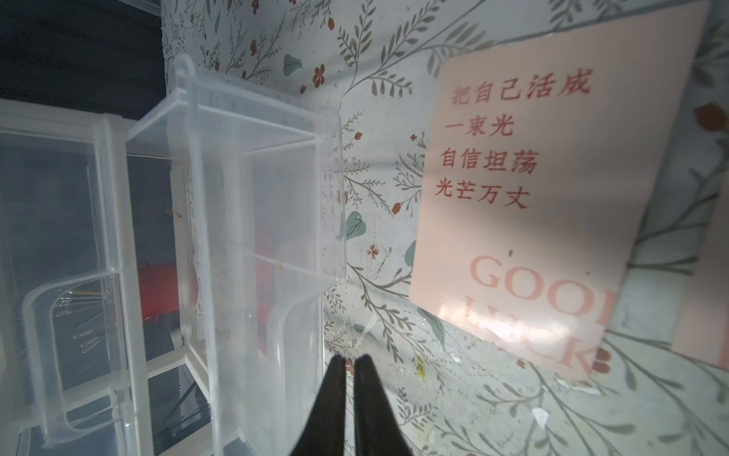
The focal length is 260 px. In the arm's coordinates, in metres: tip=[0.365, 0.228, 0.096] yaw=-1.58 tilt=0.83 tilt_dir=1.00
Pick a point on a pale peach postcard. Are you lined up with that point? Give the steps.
Pale peach postcard: at (532, 205)
Going straight down, the gripper lands at: (448, 306)
Offset right in the picture ≈ 0.041 m
Offset up in the picture ≈ 0.058 m
Picture right, in the arm's axes = (cos(yaw), sin(yaw)) = (cos(-1.58), sin(-1.58)) = (-0.009, -1.000)
Picture up, in the arm's axes = (-sin(yaw), cos(yaw)) = (1.000, -0.009)
Move = offset right × picture right + offset up × picture up = 0.041 × (-0.009, -1.000) + 0.058 × (1.000, -0.009) = (0.058, -0.042) m
New position = tip + move = (0.365, 0.228) + (0.058, -0.042) = (0.423, 0.186) m
Distance to move = √(0.058² + (-0.042)²) = 0.072 m
Lined up (within 0.02 m)? 0.072 ≥ 0.02, so no
